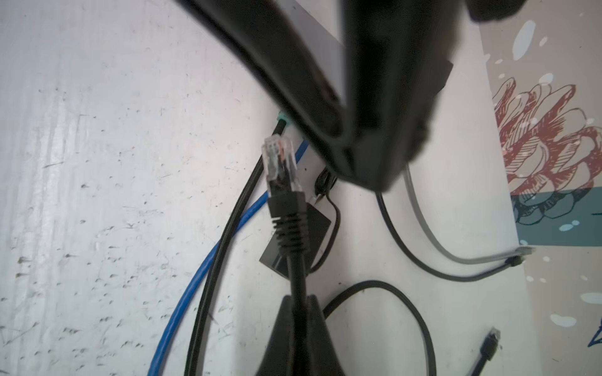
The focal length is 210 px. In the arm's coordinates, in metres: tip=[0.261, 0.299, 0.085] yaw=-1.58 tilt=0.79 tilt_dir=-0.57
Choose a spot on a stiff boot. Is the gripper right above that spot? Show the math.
Stiff boot: at (290, 224)
Where the gripper would land: (250, 273)
Error right in the picture ~ -0.012 m (measured in the arm's xy plane; from this camera angle, the point appears right of the landing spot)
Error up in the picture ~ 0.033 m
Picture right, in the arm's axes = (cos(yaw), sin(yaw)) = (cos(-1.58), sin(-1.58)) = (-0.009, -1.000)
Picture up, in the arm's axes = (-sin(yaw), cos(yaw)) = (1.000, -0.009)
Move = error right * picture right + error up * picture up = -0.012 * (-0.009, -1.000) + 0.033 * (1.000, -0.009) = (0.033, 0.012) m
Goal = tip + move = (0.261, 0.299) + (0.033, 0.012) = (0.294, 0.311) m
Length of the move = sqrt(0.033**2 + 0.012**2) = 0.035 m
Lined up (within 0.02 m)? 0.035 >= 0.02, so no
